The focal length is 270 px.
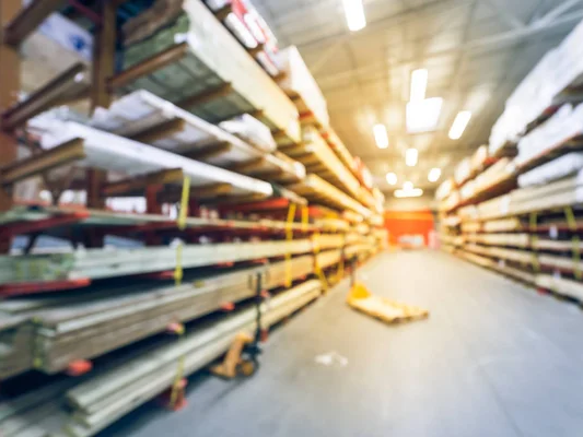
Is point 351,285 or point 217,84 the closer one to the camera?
point 217,84

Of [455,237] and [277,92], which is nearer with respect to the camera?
[277,92]

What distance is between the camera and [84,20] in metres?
2.80

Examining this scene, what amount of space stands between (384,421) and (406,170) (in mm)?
17871

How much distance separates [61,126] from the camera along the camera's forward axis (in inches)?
63.7

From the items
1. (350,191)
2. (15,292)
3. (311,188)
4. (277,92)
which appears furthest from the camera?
(350,191)

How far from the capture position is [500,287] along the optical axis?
6989mm

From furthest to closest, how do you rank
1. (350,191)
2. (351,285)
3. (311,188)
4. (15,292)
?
(350,191) > (351,285) > (311,188) > (15,292)

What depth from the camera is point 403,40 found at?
6088mm

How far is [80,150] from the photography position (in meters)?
1.55

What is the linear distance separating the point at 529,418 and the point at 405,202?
25779mm

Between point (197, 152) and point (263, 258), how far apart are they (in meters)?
2.15

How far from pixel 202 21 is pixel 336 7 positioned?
4.30 meters

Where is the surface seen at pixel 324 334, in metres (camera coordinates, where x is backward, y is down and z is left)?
(-3.86, 1.68, -0.47)

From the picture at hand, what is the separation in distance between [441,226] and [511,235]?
14.8 meters

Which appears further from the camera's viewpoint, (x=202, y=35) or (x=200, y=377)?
(x=200, y=377)

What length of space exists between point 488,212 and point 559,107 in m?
5.32

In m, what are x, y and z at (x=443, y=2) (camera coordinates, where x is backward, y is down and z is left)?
(-5.11, -4.12, -2.90)

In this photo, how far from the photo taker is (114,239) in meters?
5.86

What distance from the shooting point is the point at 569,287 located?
5.38 meters

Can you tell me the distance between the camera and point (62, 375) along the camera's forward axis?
7.06ft

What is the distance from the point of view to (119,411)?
182 cm

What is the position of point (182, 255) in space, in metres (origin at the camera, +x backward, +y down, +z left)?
(-2.51, 0.34, 1.02)
